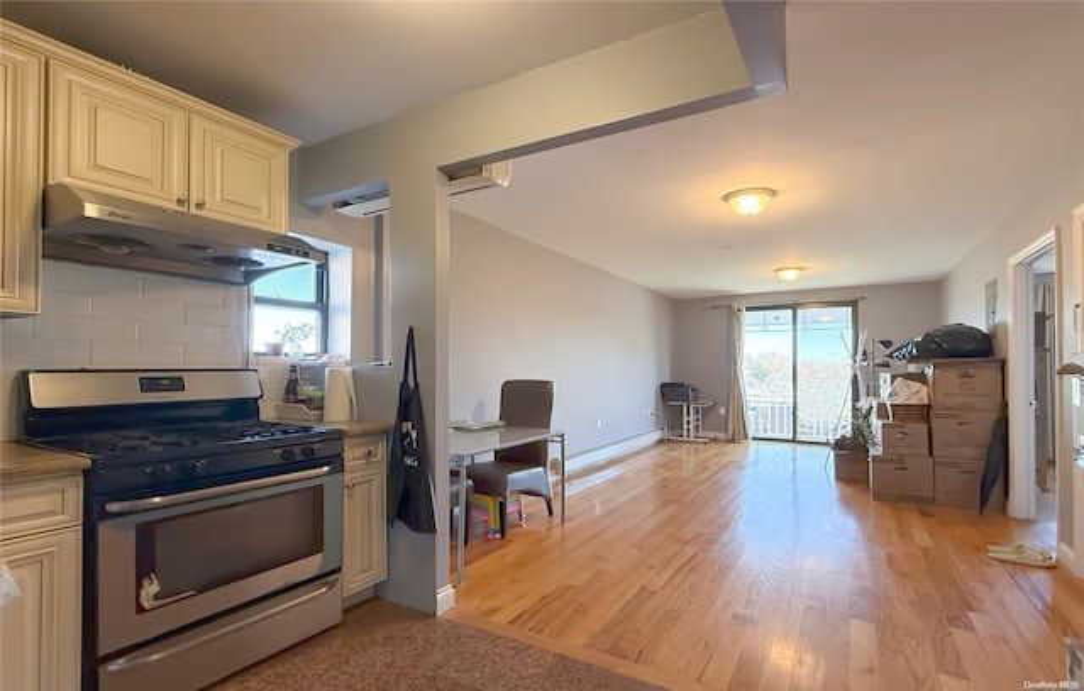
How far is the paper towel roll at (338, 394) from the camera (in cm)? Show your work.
Opposite edges: (341, 366), (341, 423)
Actual size parallel to the image plane ≈ 28.4 cm
Size in the image = 423 - 366 = 57 px
Focal length ≈ 540 px
Depth = focal length × actual size / size in the image = 540 × 28.4 / 57 = 269.1 cm
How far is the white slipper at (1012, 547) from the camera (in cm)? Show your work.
Opposite edges: (986, 547), (1031, 547)
Actual size parallel to the image plane ≈ 27.6 cm
Size in the image = 1031 - 986 = 45 px
Depth = focal length × actual size / size in the image = 540 × 27.6 / 45 = 331.2 cm
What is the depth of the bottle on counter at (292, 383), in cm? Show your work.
Opposite edges: (293, 363), (290, 403)
Actual size parallel to the image plane ≈ 21.1 cm
Size in the image = √((293 - 290)² + (403 - 363)²) = 40 px
Depth = focal length × actual size / size in the image = 540 × 21.1 / 40 = 284.9 cm
